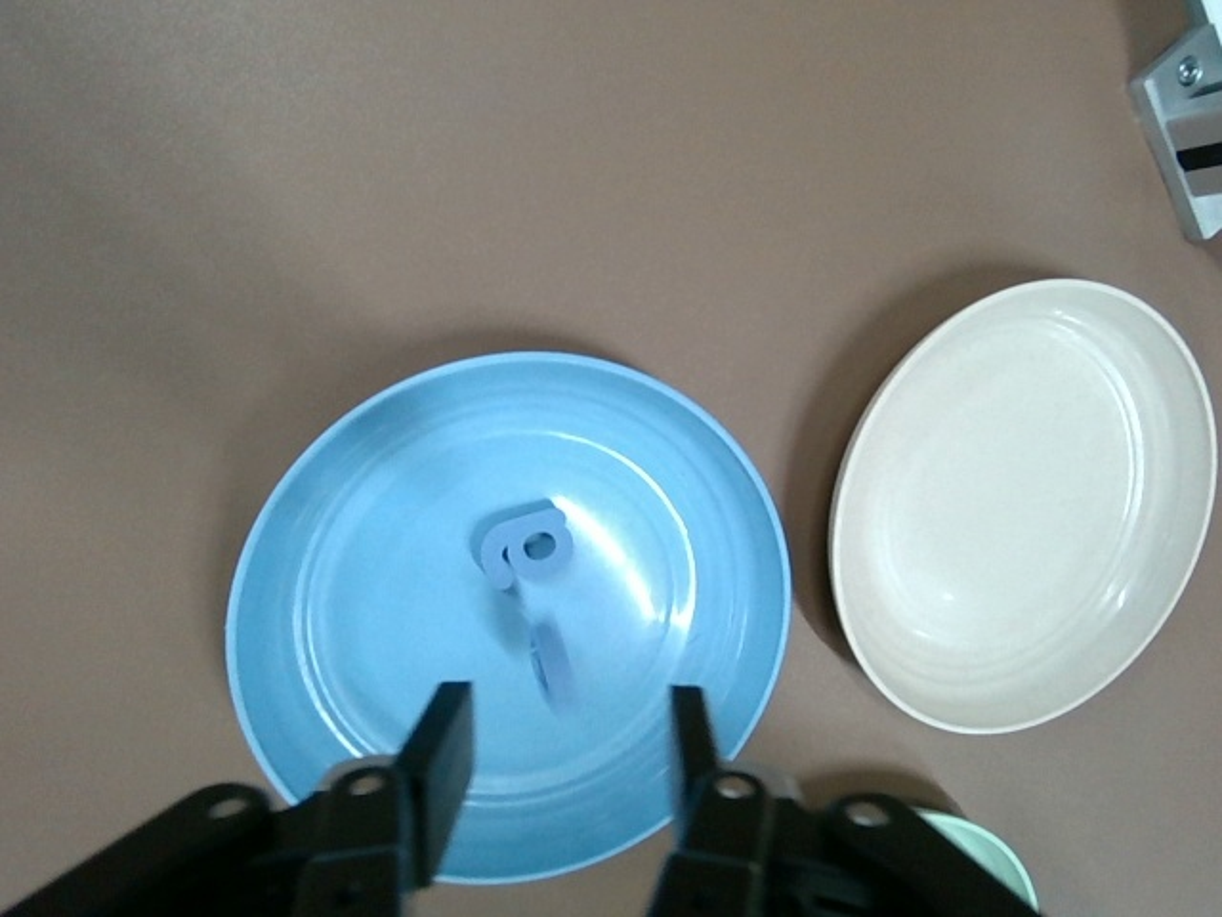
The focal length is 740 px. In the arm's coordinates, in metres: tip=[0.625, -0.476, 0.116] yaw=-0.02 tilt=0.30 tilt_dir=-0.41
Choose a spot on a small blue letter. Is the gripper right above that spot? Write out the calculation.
Small blue letter: at (522, 547)
Where the gripper would land: (504, 583)
Gap right in the picture ~ 0.007 m
Gap up in the picture ~ 0.013 m
Picture right, in the arm's axes = (cos(yaw), sin(yaw)) = (cos(-0.02), sin(-0.02)) = (1.000, -0.020)
Picture up, in the arm's axes = (-sin(yaw), cos(yaw)) = (0.020, 1.000)
Move = gap right * picture right + gap up * picture up = 0.007 * (1.000, -0.020) + 0.013 * (0.020, 1.000) = (0.007, 0.013) m
Target = tip + move = (0.625, -0.476) + (0.007, 0.013) = (0.632, -0.463) m
Distance to move = sqrt(0.007**2 + 0.013**2) = 0.015 m
Lined up (within 0.02 m)? 0.015 < 0.02, so yes
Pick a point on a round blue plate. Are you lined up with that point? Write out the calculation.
Round blue plate: at (365, 495)
Where the gripper would land: (504, 583)
Gap right in the picture ~ -0.045 m
Gap up in the picture ~ 0.037 m
Picture right, in the arm's axes = (cos(yaw), sin(yaw)) = (cos(-0.02), sin(-0.02)) = (1.000, -0.020)
Picture up, in the arm's axes = (-sin(yaw), cos(yaw)) = (0.020, 1.000)
Move = gap right * picture right + gap up * picture up = -0.045 * (1.000, -0.020) + 0.037 * (0.020, 1.000) = (-0.044, 0.038) m
Target = tip + move = (0.625, -0.476) + (-0.044, 0.038) = (0.581, -0.438) m
Distance to move = sqrt((-0.044)**2 + 0.038**2) = 0.058 m
Lined up (within 0.02 m)? 0.058 >= 0.02, so no
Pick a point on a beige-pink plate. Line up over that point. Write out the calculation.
Beige-pink plate: at (1032, 499)
Where the gripper would land: (504, 583)
Gap right in the picture ~ 0.239 m
Gap up in the picture ~ 0.009 m
Picture right, in the arm's axes = (cos(yaw), sin(yaw)) = (cos(-0.02), sin(-0.02)) = (1.000, -0.020)
Picture up, in the arm's axes = (-sin(yaw), cos(yaw)) = (0.020, 1.000)
Move = gap right * picture right + gap up * picture up = 0.239 * (1.000, -0.020) + 0.009 * (0.020, 1.000) = (0.239, 0.004) m
Target = tip + move = (0.625, -0.476) + (0.239, 0.004) = (0.864, -0.472) m
Distance to move = sqrt(0.239**2 + 0.004**2) = 0.239 m
Already lined up (within 0.02 m)? 0.239 >= 0.02, so no
